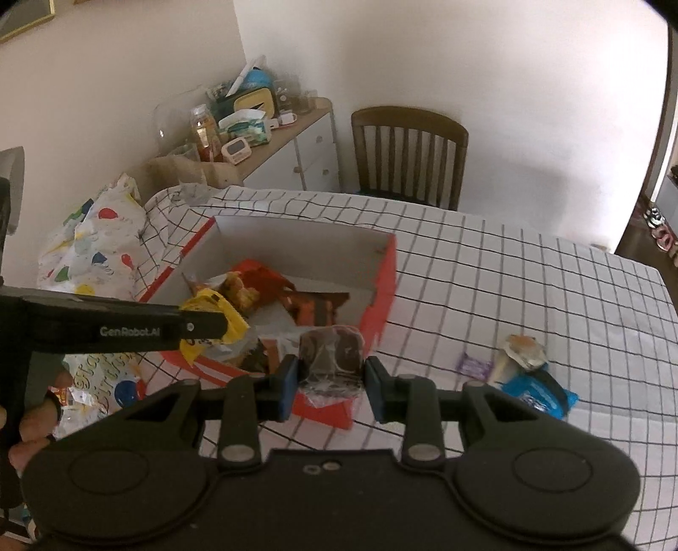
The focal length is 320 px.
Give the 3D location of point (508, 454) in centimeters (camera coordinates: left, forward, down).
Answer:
(-3.6, 5.1, 3.4)

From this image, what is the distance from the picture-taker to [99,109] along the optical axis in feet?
1.785

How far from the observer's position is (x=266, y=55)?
940mm

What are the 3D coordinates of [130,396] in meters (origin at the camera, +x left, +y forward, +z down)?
(0.267, 0.337, 0.140)

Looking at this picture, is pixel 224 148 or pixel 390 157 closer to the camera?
pixel 224 148

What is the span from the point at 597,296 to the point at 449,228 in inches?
11.07

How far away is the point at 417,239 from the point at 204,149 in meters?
0.567

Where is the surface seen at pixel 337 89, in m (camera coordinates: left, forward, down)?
(-0.014, 0.981, -0.725)

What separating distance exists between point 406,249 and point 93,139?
803 millimetres

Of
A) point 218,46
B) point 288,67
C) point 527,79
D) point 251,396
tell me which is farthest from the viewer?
point 288,67

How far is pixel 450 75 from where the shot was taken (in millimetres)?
797

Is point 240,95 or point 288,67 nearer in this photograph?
point 240,95

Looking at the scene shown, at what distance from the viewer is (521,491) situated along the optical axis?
0.131 ft

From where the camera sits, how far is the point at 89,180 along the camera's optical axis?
59.5cm

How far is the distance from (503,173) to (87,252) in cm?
123.9

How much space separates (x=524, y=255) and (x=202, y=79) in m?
1.071

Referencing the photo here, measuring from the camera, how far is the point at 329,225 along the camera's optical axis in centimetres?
37.8

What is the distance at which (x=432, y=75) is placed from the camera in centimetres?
82.1

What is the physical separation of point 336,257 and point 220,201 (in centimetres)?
39.3

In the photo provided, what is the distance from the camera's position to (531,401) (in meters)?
0.271

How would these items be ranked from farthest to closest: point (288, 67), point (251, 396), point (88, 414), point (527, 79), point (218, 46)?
point (288, 67) → point (218, 46) → point (527, 79) → point (88, 414) → point (251, 396)

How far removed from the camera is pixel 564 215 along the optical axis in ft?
3.134

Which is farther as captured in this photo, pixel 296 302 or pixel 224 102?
pixel 224 102
